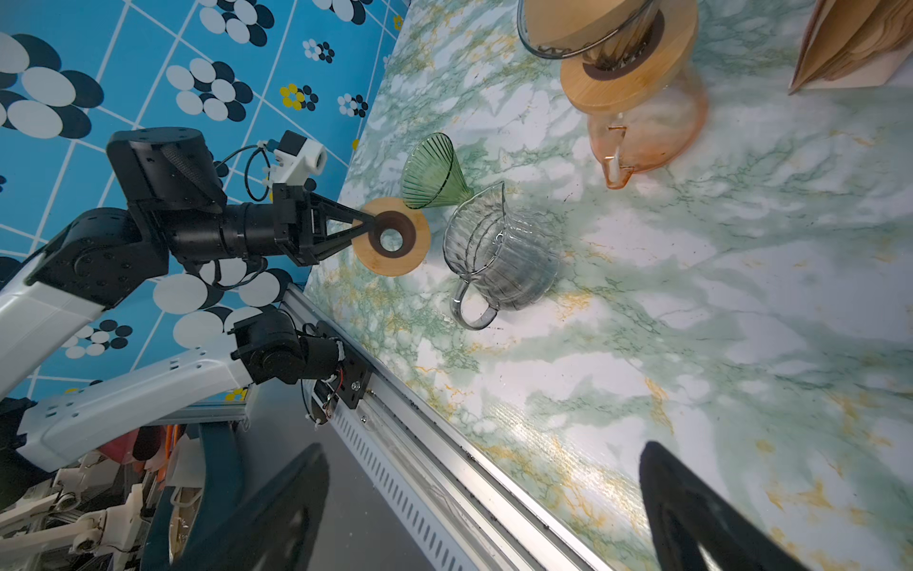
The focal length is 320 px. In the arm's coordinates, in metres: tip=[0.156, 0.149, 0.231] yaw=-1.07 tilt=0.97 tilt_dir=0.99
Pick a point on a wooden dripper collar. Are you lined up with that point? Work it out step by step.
Wooden dripper collar: at (390, 264)
Spot straight below the gripper: (633, 421)
Error right in the image ≈ -0.252 m
Error up in the image ≈ 0.173 m
Image right, in the arm's axes = (cos(yaw), sin(yaw)) = (cos(-1.07), sin(-1.07)) = (0.480, -0.877)
Image up, in the arm's axes = (-sin(yaw), cos(yaw)) = (0.877, 0.480)
Move = error right × image right + error up × image up = -0.252 × (0.480, -0.877) + 0.173 × (0.877, 0.480) = (0.031, 0.304) m
New position = tip + move = (0.156, 0.149) + (0.031, 0.304) = (0.187, 0.453) m
Distance to move = √(0.031² + 0.304²) = 0.306 m
Lined up (within 0.02 m)? 0.306 ≥ 0.02, so no
